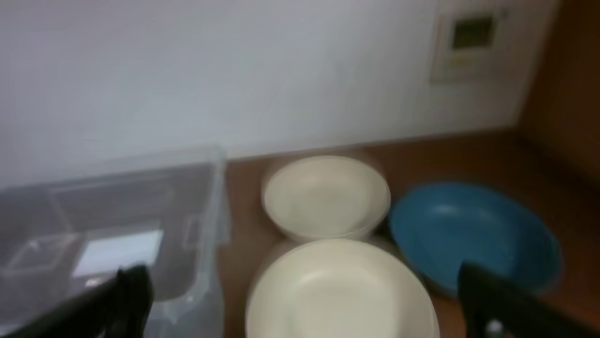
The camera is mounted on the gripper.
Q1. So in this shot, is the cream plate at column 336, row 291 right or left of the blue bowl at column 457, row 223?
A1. left

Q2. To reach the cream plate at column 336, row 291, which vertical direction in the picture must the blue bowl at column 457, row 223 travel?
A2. down

